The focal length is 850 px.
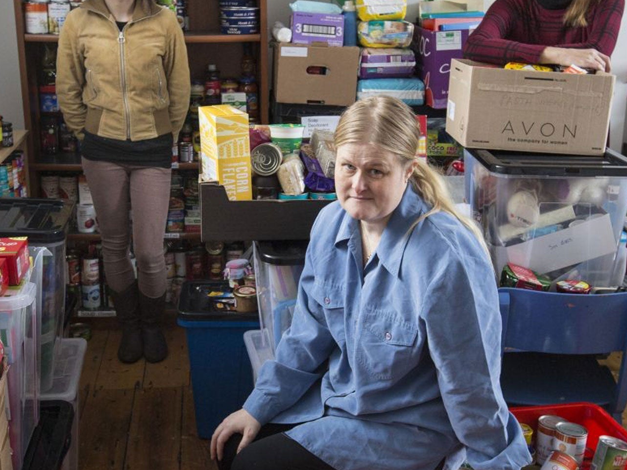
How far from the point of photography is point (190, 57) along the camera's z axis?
156 inches

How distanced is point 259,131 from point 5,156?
1.37 metres

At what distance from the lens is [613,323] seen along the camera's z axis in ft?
6.58

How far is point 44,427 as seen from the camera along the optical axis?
2.00 meters

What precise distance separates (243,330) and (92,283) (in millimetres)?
1367

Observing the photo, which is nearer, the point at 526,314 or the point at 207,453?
the point at 526,314

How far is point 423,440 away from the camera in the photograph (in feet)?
5.63

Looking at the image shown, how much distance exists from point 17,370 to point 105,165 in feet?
5.32

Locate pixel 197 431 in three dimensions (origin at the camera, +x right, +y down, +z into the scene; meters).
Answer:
(-0.38, 0.65, 2.85)

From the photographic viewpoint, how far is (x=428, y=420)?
172 centimetres

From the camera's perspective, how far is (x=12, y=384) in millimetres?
1767

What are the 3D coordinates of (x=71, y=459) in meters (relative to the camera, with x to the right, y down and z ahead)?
(-0.68, 0.64, 2.46)

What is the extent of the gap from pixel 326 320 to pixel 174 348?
1.86 m

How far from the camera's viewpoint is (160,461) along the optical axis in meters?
2.70

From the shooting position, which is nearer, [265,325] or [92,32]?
[265,325]

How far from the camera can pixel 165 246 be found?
12.8 feet

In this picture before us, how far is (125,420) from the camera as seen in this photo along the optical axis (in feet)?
9.71

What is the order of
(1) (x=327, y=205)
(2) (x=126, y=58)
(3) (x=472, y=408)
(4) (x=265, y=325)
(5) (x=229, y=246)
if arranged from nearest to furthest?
(3) (x=472, y=408) < (1) (x=327, y=205) < (4) (x=265, y=325) < (2) (x=126, y=58) < (5) (x=229, y=246)

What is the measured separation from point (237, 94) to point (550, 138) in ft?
6.22

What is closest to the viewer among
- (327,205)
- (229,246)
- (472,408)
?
(472,408)

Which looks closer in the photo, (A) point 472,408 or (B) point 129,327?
(A) point 472,408

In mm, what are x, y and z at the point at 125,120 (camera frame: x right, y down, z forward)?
(-696, -426, 3209)

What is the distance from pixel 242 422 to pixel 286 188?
0.58m
